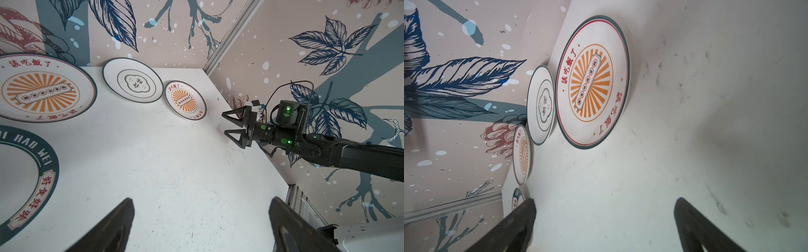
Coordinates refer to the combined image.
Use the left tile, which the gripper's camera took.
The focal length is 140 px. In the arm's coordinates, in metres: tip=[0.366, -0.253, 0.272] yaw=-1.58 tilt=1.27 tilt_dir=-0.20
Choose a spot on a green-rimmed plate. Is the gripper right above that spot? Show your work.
Green-rimmed plate: at (44, 157)
Going straight down, the gripper lands at: (123, 243)
Gap right in the picture: about -0.168 m
Gap up in the picture: about 0.104 m
Picture right, in the arm's axes = (cos(yaw), sin(yaw)) = (cos(-1.58), sin(-1.58)) = (-0.009, -1.000)
Picture up, in the arm's axes = (-sin(yaw), cos(yaw)) = (1.000, -0.009)
Move = gap right * picture right + gap up * picture up = -0.168 * (-0.009, -1.000) + 0.104 * (1.000, -0.009) = (0.106, 0.167) m
Goal = tip + move = (0.366, -0.253) + (0.106, 0.167) = (0.472, -0.086) m
Distance to move = sqrt(0.106^2 + 0.167^2) = 0.198 m
Lined up (within 0.02 m)? 0.198 >= 0.02, so no
